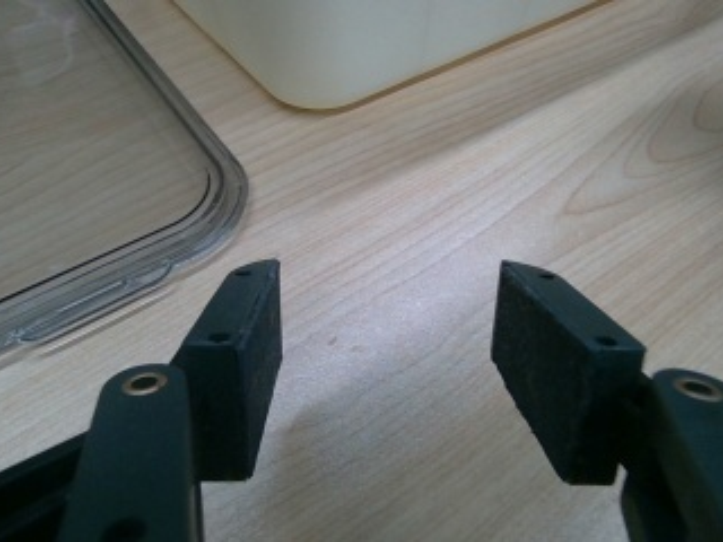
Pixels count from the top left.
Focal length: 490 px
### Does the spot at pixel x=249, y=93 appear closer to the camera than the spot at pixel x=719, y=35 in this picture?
Yes.

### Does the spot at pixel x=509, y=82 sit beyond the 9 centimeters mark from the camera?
Yes.

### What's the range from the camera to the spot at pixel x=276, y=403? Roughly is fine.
12 centimeters.

